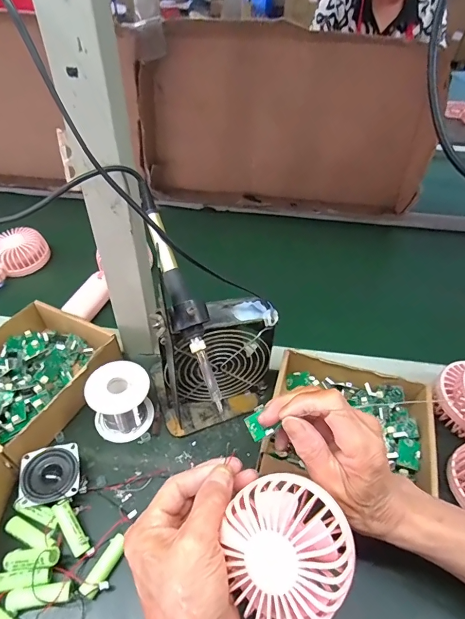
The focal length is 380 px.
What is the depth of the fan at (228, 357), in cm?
42.8
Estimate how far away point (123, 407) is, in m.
0.39
